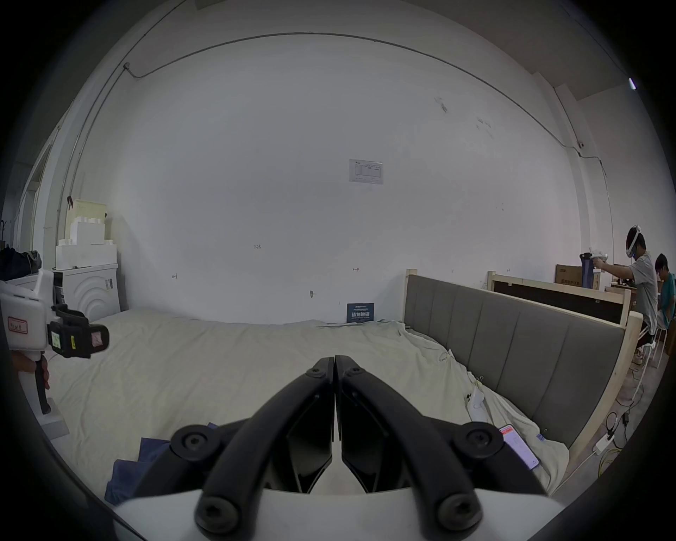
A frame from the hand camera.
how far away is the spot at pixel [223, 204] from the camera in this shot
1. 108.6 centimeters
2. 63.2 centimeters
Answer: 1. 108.6 centimeters
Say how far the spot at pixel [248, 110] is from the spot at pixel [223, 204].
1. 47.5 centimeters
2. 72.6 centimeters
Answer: 2. 72.6 centimeters
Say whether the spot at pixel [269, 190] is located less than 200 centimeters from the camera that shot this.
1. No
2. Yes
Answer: 2. Yes
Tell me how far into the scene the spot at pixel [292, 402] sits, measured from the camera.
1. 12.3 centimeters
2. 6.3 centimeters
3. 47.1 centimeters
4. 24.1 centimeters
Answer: 2. 6.3 centimeters
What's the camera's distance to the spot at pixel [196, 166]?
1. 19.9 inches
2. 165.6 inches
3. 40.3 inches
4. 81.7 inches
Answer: 3. 40.3 inches
